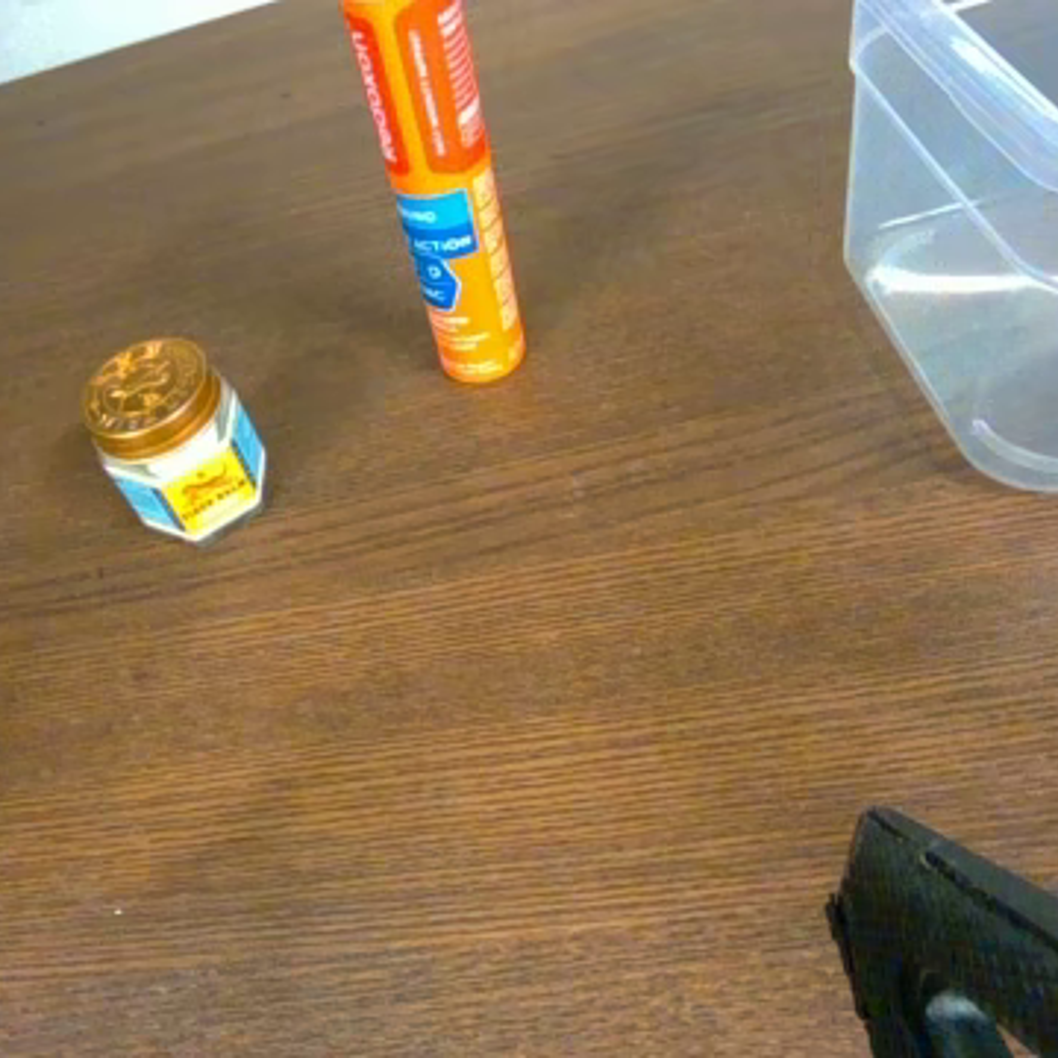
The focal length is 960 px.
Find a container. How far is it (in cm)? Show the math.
Location: (448, 180)
Opposite edges: (398, 195), (493, 173)
Span in the image = √((493 − 398)² + (195 − 173)²) = 98 px
Real span ≈ 2.6 cm
Distance from the camera = focal length × real span / span in the image = 960 × 2.6 / 98 = 25.5 cm
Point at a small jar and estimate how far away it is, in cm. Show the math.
Location: (166, 415)
Opposite edges: (124, 353), (228, 527)
Span in the image = √((228 − 124)² + (527 − 353)²) = 203 px
Real span ≈ 5.9 cm
Distance from the camera = focal length × real span / span in the image = 960 × 5.9 / 203 = 27.9 cm
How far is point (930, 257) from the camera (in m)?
0.24
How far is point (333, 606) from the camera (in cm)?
26.7
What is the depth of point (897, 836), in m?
0.09
